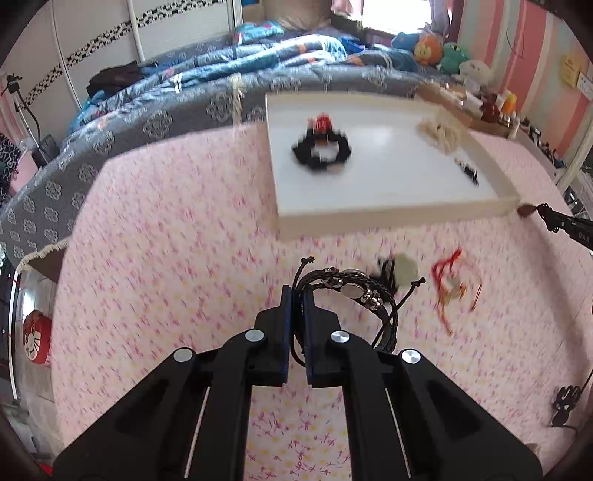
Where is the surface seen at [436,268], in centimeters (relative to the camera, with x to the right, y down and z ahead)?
(12.9, 2.9, 18.2)

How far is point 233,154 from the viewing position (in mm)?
263

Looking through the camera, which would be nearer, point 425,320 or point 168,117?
point 425,320

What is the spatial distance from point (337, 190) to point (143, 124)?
53.1cm

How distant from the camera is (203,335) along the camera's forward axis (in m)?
0.151

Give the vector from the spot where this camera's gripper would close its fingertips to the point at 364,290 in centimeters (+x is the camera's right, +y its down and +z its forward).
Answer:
(4.0, -0.3, -0.2)

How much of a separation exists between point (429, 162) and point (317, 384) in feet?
1.008

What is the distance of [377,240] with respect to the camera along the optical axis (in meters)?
0.198

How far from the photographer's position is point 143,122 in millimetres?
433

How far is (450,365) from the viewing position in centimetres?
13.3

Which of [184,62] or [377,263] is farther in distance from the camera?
[184,62]

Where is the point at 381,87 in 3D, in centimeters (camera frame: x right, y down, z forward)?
(25.4, -44.5, 54.3)

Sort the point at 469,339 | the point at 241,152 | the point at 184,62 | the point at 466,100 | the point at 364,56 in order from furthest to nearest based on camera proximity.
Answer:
the point at 184,62 → the point at 364,56 → the point at 466,100 → the point at 241,152 → the point at 469,339

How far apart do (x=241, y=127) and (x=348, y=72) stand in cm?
47.0

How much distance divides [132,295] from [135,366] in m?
0.065

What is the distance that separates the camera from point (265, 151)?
26.6cm

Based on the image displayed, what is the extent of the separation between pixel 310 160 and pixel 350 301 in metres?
0.150

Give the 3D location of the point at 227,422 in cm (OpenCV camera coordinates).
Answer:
(-1.6, 4.4, 3.9)

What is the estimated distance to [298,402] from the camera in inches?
5.00

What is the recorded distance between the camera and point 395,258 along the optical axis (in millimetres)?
186

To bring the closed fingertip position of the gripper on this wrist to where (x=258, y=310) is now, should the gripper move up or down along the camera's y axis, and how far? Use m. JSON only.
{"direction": "down", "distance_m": 0.021}

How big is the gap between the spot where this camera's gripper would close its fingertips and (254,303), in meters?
0.051

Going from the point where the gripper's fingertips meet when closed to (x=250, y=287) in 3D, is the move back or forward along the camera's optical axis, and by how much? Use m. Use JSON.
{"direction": "forward", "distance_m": 0.043}

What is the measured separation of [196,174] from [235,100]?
1.172ft

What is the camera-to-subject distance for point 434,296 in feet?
0.551

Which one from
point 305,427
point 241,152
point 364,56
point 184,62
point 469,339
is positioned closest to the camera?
point 305,427

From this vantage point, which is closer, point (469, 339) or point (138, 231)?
point (469, 339)
